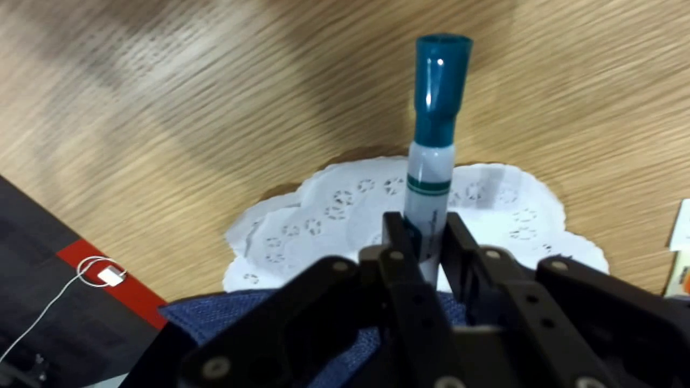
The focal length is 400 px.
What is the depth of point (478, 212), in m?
0.240
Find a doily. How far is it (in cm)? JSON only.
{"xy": [315, 222], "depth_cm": 25.8}
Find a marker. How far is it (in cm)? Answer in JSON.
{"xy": [444, 49], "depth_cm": 12.1}
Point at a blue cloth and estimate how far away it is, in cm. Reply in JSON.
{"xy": [205, 314], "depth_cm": 32.7}
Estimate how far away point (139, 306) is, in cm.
152.6
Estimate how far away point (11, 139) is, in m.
0.243
